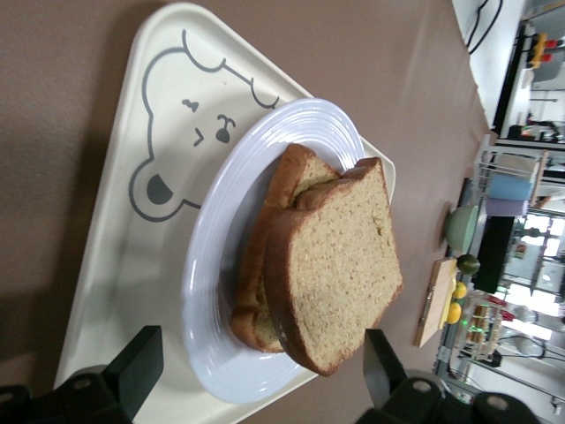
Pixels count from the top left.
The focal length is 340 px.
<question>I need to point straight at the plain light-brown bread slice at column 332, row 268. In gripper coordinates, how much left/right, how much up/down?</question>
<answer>Right: 0.039 m, up: 0.026 m</answer>
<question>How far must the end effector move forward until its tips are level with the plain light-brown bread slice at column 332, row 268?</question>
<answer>Roughly 0.046 m</answer>
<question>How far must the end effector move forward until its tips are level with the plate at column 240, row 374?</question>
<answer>Roughly 0.063 m</answer>
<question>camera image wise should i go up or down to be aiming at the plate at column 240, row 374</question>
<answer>Down</answer>
